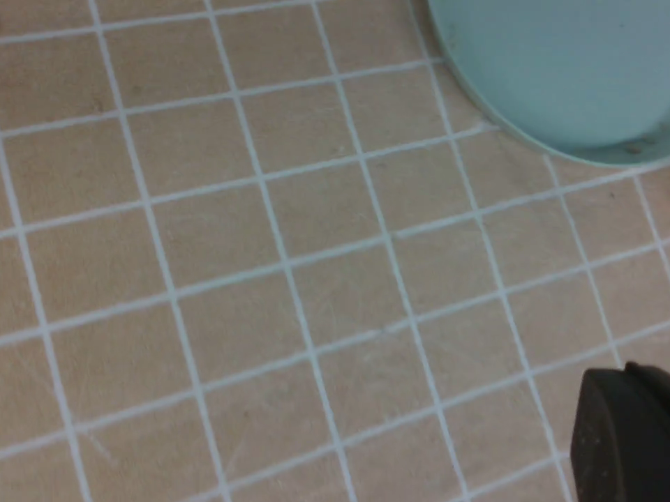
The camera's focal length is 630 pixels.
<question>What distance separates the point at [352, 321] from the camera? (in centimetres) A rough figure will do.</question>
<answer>about 27 cm</answer>
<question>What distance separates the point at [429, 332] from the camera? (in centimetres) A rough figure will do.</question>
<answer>about 28 cm</answer>
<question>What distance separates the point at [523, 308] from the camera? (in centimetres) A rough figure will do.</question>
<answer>about 29 cm</answer>
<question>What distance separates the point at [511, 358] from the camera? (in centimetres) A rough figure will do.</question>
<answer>about 28 cm</answer>
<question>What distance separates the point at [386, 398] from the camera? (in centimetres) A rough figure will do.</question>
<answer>about 26 cm</answer>
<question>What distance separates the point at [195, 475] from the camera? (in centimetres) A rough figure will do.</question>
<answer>about 24 cm</answer>
